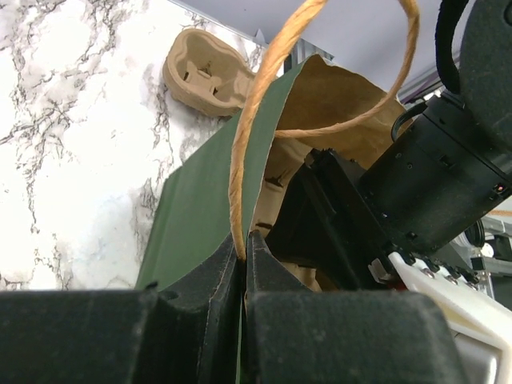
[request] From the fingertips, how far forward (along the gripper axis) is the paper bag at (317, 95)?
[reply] 12.1 centimetres.
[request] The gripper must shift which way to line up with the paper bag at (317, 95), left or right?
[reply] Right.
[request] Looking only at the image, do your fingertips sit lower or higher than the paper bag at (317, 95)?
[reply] Lower.
